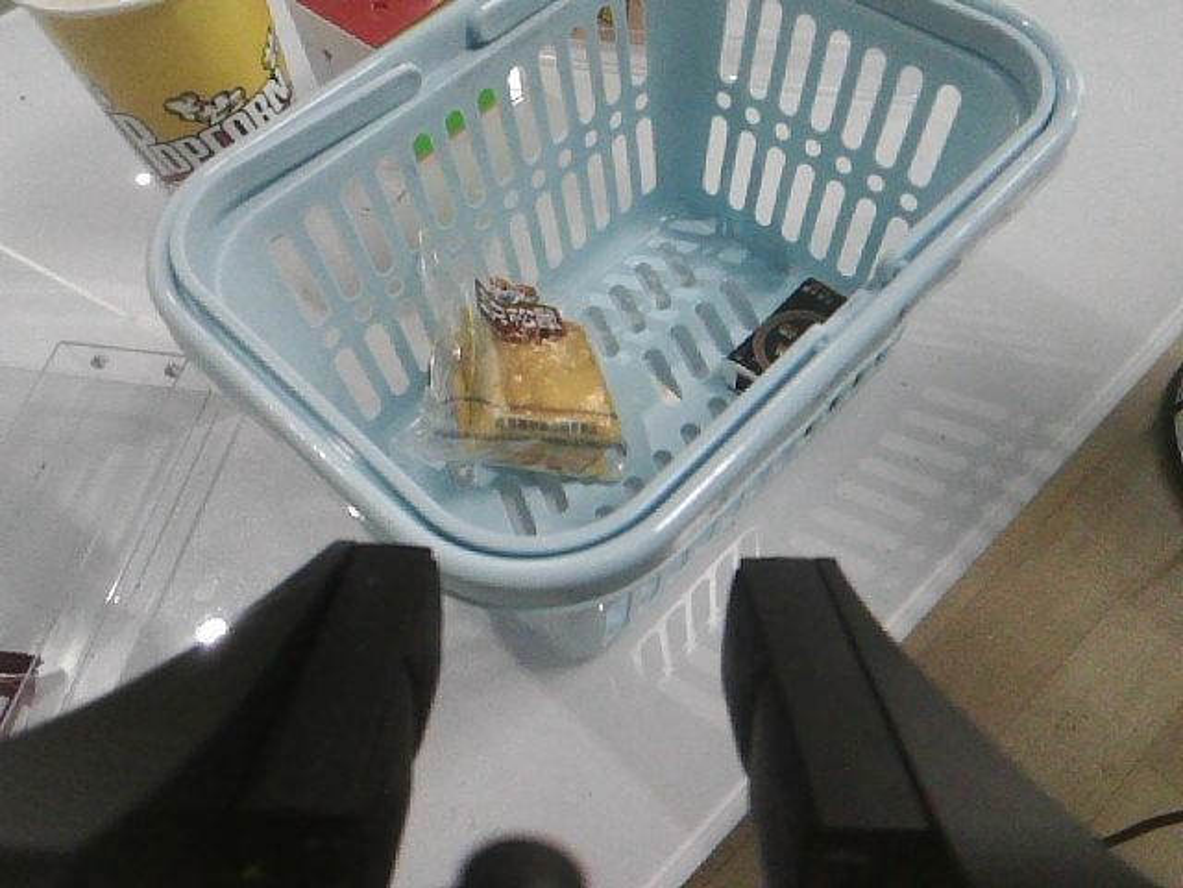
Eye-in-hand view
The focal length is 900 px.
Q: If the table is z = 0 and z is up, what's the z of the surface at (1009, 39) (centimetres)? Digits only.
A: 18.6
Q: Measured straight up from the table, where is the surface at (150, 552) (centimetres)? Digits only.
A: 0.0
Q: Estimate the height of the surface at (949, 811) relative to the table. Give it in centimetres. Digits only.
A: 33.8
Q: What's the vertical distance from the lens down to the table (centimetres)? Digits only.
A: 41.6
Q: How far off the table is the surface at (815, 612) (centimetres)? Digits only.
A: 31.7
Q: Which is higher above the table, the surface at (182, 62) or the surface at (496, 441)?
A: surface at (182, 62)
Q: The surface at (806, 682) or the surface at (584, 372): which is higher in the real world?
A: surface at (806, 682)
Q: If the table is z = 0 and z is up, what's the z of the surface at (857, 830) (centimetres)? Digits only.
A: 33.8
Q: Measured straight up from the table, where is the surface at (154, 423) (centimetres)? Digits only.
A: 0.0
